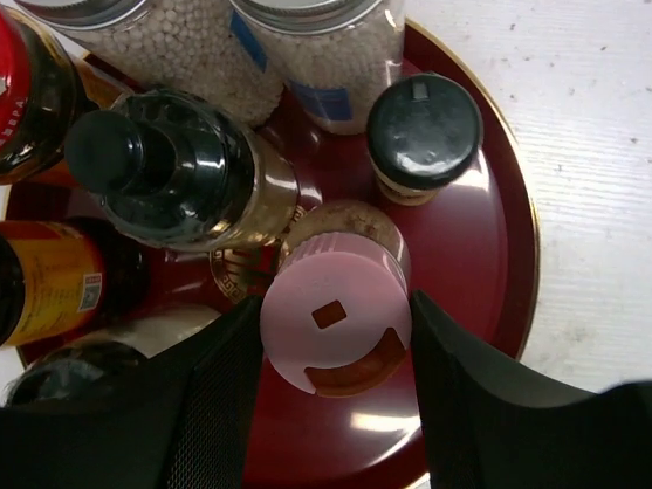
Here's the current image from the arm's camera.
When you look at this photo, can you tell me which of the two, the pink-capped bottle at (334,318) or the small black-capped jar, is positioned farther away from the camera that took it? the small black-capped jar
Is the pink-capped bottle at (334,318)'s width under 0.018m? (yes/no) no
How wide is the small black-capped jar, so I know how far to open the claw? No need to be exact. 0.04m
What distance separates the black-topped bottle at (153,164) from the small black-capped jar at (424,131)? No need to be exact. 0.09m
At what distance from the camera does the black-topped bottle at (153,164) appear? No need to be exact. 0.14m
